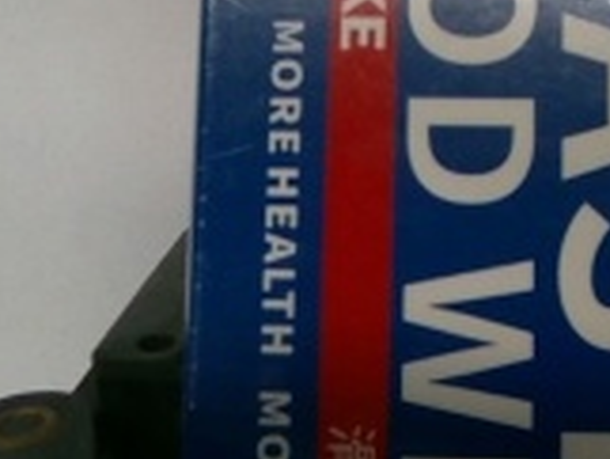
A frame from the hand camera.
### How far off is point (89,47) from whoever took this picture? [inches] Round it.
5 in.

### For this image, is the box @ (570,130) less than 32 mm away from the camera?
No.

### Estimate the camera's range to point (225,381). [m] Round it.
0.07 m.

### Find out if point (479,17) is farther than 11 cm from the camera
No.

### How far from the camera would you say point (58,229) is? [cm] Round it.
13 cm.

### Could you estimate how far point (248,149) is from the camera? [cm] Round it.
7 cm.

